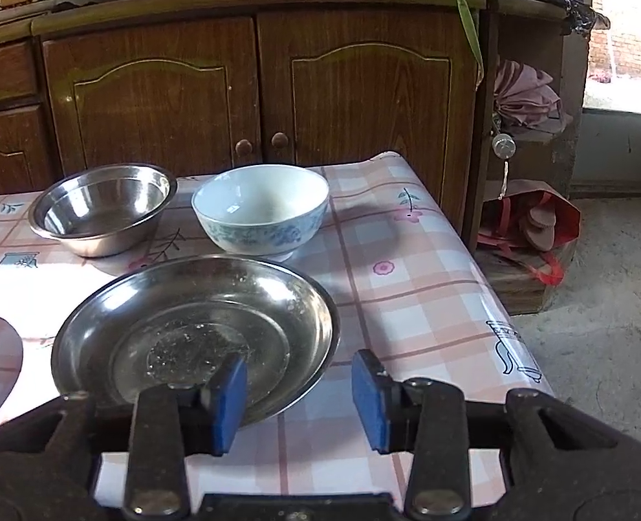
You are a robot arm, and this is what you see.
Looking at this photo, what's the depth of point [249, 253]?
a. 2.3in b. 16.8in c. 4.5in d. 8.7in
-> b
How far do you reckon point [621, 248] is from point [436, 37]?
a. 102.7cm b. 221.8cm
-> a
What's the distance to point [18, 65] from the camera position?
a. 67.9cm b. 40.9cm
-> a
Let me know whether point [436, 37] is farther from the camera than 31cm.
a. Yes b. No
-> a
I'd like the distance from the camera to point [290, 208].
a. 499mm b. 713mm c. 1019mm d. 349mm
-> a
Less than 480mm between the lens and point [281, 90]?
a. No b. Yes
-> a
